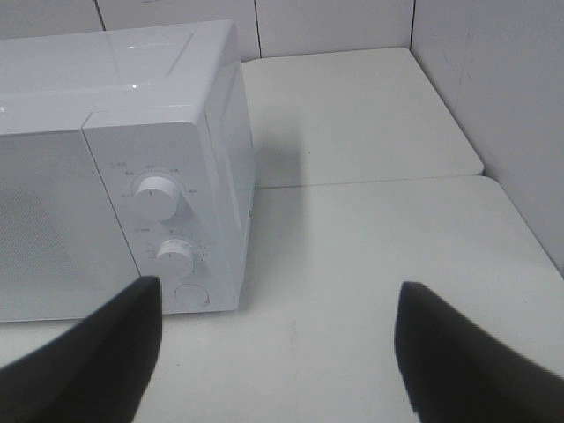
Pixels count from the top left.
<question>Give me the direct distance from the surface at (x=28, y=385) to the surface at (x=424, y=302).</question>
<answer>About 0.082 metres</answer>
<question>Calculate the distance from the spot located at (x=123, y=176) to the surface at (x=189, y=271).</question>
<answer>About 0.110 metres</answer>
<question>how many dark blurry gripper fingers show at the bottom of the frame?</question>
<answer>Two dark fingers are visible.</answer>
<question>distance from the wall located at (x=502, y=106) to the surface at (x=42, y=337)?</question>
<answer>About 0.649 metres</answer>
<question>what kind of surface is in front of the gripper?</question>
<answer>plain, smooth light grey surface</answer>
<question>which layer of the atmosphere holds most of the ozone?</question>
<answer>the stratosphere</answer>
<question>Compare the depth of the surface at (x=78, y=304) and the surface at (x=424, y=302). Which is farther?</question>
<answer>The surface at (x=78, y=304)</answer>
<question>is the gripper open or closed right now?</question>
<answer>It's open, with a wide gap between the fingers.</answer>
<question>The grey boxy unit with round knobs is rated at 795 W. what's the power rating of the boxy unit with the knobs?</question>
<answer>It's rated at 795 W.</answer>
